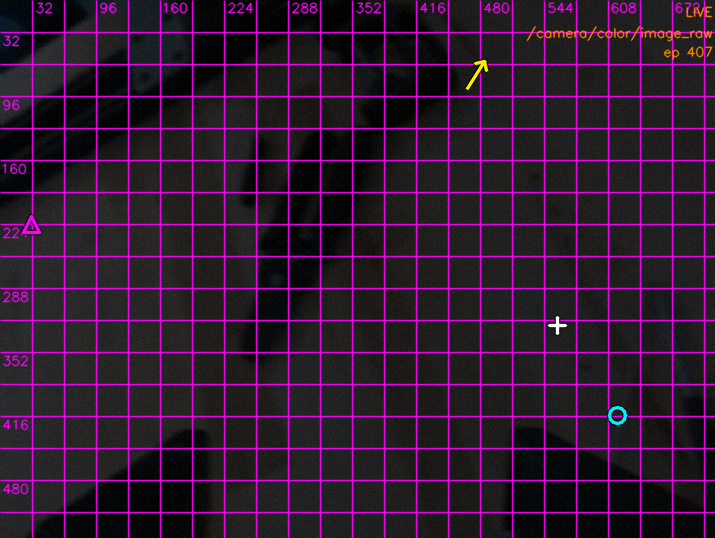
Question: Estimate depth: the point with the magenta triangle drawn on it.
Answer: Depth: 24.0 inches.

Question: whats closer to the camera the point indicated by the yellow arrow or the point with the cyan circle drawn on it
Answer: The point with the cyan circle drawn on it, I think.

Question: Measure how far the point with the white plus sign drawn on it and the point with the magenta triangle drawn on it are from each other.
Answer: Around 16.4 inches.

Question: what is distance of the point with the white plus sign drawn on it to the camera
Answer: Approximately 15.5 inches.

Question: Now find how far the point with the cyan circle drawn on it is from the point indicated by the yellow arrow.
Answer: approx 9.6 inches

